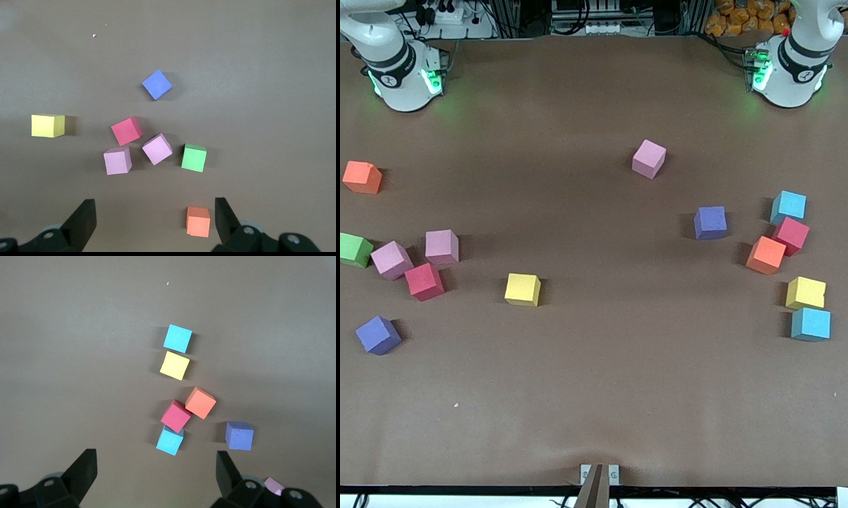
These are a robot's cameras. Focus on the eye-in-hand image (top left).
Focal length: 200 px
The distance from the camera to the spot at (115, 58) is five hundred eighty-six millimetres.
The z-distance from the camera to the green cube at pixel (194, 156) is five hundred sixty millimetres.
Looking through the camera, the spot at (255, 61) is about five hundred seventy-two millimetres away.
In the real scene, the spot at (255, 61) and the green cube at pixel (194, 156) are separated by three hundred twenty-two millimetres, point to point.
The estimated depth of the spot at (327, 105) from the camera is five hundred eighty millimetres.
